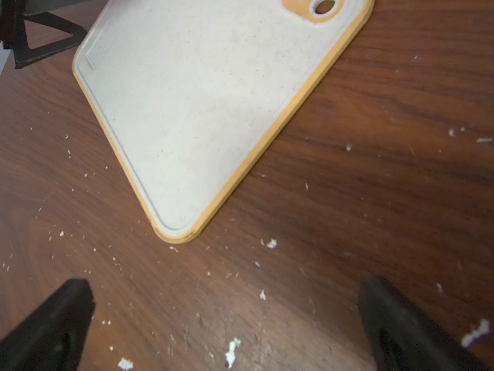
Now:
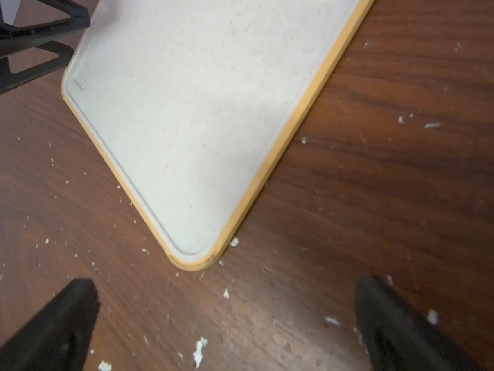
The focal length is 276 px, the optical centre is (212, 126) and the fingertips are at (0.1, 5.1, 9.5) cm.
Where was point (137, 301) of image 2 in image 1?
[163, 299]
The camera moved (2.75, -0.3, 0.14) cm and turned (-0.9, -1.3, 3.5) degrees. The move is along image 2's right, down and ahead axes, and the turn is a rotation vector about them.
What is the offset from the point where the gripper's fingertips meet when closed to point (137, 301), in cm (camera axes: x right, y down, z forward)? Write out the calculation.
In image 1: (163, 299)
Lens distortion: small
Corrected for the turn = (163, 299) rotated by (0.9, 1.3, -3.5) degrees = (180, 295)
Disparity in x = 180 - 137 = 43 px
Pixels from centre = 180 - 212 = -32 px
Depth = (focal length · move right - pixels from centre · move ahead) / disparity = (276 · 2.75 - (-32) · 0.14) / 43 = (759 - (-4.48)) / 43 = 763.48 / 43 = 17.8 cm
Right of the camera ≈ -4.8 cm
Down from the camera ≈ 10.6 cm
Offset = (right, down, depth) - fingertips = (-4.8, 10.6, 17.8) - (0.1, 5.1, 9.5) = (-4.9, 5.5, 8.3) cm
Between the fingers? no
